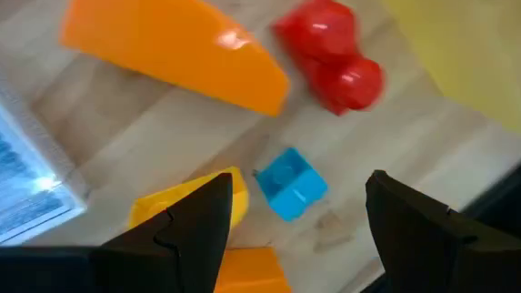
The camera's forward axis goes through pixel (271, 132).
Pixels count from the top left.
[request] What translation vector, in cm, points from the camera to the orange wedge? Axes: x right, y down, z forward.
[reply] -4.0, -3.8, 12.2
